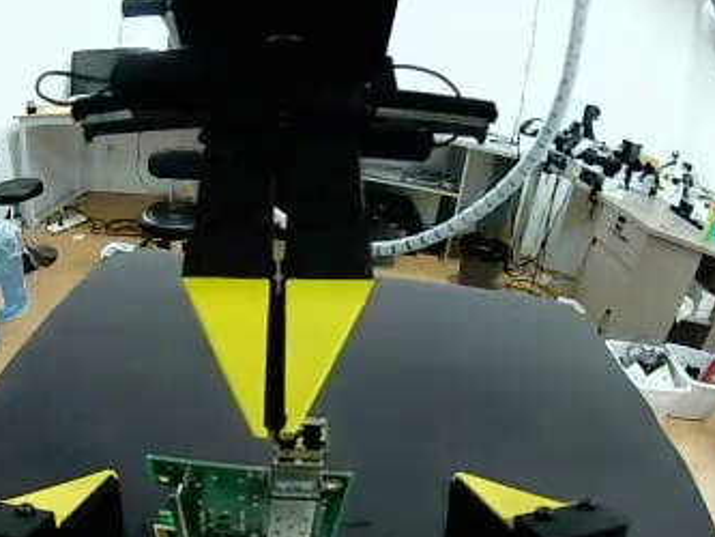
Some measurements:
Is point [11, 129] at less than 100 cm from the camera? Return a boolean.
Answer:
false
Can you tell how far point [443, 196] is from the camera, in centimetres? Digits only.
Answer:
272.2
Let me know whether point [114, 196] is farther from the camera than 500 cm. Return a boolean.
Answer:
false
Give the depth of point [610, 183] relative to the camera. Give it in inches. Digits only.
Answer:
74.1
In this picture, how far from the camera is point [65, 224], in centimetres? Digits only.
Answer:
234.6
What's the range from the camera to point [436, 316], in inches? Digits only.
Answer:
21.1
